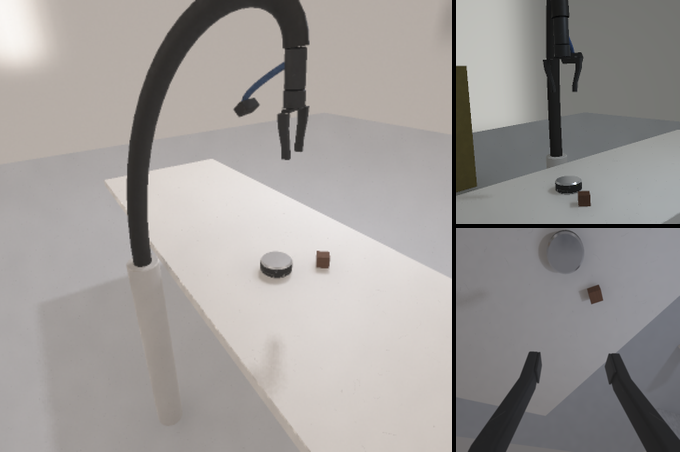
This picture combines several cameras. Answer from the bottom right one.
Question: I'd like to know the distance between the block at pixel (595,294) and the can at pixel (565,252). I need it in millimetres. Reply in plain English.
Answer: The estimated distance from the can at pixel (565,252) to the block at pixel (595,294) is 127 millimetres.

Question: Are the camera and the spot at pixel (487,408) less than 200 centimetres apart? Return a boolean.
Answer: False

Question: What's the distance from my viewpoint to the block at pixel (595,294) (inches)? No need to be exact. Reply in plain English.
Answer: From the viewpoint of this photo, the block at pixel (595,294) is 15 inches away.

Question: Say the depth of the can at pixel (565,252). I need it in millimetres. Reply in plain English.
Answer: The depth of the can at pixel (565,252) is 325 millimetres.

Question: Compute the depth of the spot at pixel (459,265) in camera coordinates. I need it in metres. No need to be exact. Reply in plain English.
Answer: The range from the camera to the spot at pixel (459,265) is 0.37 metres.

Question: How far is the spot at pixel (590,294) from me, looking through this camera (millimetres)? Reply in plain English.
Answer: In this image, the depth of the spot at pixel (590,294) is roughly 393 millimetres.

